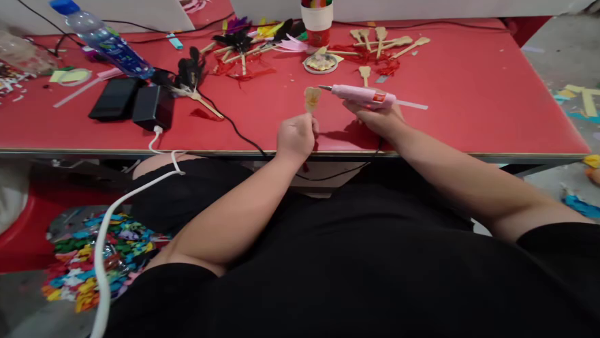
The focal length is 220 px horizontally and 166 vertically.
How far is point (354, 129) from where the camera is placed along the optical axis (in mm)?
452

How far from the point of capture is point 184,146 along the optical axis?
49.4 cm

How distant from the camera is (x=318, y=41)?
55.7 centimetres

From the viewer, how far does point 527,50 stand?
1.51 metres

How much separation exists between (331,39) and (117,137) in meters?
0.64

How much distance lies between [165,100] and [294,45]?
0.38 m

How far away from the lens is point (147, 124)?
0.48 m

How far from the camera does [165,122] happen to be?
0.51 meters

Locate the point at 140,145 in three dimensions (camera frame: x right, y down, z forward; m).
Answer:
(-0.350, -0.070, 0.513)

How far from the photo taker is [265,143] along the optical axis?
0.47 meters

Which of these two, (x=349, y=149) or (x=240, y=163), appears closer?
(x=349, y=149)

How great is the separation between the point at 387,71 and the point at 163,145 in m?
0.57

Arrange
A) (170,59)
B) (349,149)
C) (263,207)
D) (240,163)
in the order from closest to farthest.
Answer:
(263,207) → (349,149) → (240,163) → (170,59)

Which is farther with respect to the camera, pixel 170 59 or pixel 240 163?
pixel 170 59

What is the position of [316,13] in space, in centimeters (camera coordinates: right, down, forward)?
(3.8, -47.0, 48.0)

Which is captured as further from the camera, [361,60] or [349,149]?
[361,60]

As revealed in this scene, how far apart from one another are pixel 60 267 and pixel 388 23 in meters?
1.40

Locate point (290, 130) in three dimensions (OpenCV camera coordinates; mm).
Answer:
(-15, -85, 368)

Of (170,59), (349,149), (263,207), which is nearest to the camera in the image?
(263,207)

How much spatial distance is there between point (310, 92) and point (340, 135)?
139 millimetres

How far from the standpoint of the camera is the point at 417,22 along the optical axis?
0.58 metres

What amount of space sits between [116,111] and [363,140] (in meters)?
0.57

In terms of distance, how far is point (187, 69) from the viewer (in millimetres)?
573
